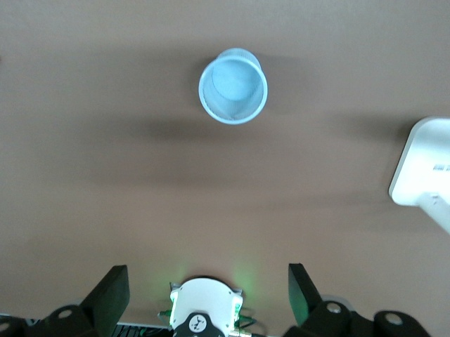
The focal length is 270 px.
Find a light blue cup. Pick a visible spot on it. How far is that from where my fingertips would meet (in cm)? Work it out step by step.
Where the fingertips would meet: at (208, 268), depth: about 16.4 cm
Light blue cup: at (233, 83), depth: about 44.0 cm
Forward = object depth - fingertip depth = 44.0 - 16.4 = 27.6 cm
Right of the fingertips: about 2.2 cm
Down from the fingertips: about -19.9 cm
Straight-line distance = sqrt(forward^2 + right^2 + down^2) = sqrt(27.6^2 + 2.2^2 + (-19.9)^2) = 34.1 cm
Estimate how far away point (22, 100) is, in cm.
48.9
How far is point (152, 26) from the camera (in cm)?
41.3
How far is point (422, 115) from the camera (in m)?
0.44
